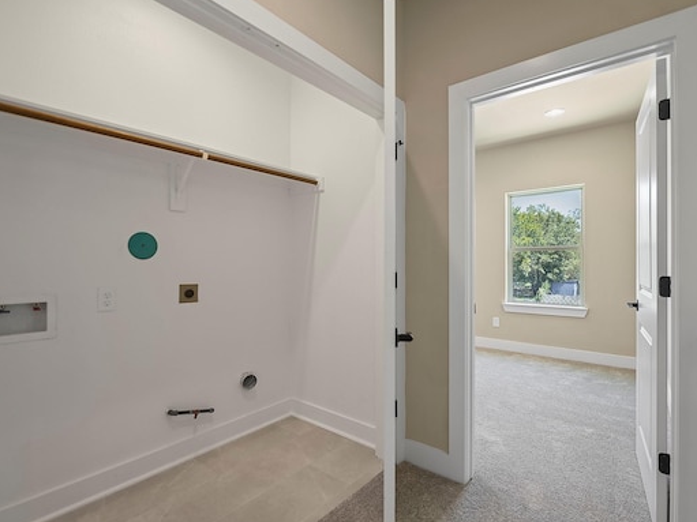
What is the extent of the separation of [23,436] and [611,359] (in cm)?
513

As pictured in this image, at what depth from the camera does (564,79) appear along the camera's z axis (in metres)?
1.69

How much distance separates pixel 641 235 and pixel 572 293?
2770mm

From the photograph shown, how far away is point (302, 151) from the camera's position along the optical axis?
2713 millimetres

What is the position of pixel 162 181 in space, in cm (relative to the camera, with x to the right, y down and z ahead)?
(-110, -47, 206)

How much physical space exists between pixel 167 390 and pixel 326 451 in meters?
1.06

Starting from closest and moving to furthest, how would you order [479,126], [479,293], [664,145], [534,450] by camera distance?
[664,145] → [534,450] → [479,126] → [479,293]

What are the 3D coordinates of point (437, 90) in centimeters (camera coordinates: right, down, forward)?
(50, -96, 199)

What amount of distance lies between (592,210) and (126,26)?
477cm

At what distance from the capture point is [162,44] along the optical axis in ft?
6.87

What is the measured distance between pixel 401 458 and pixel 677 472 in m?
1.26

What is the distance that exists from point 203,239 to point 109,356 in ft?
2.78

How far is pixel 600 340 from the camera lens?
13.3 feet

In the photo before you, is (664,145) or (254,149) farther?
(254,149)

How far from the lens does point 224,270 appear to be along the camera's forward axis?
7.74ft

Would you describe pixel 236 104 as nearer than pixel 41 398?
No

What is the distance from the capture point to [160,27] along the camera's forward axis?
2.09 meters

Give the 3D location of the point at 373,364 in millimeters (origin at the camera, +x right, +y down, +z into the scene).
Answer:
(162, 697, 2288)

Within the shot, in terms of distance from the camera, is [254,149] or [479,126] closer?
[254,149]

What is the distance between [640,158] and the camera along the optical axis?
2.02 metres

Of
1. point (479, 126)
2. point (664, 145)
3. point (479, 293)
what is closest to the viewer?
point (664, 145)

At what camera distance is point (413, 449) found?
6.65 feet

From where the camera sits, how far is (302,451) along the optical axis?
2.17 metres
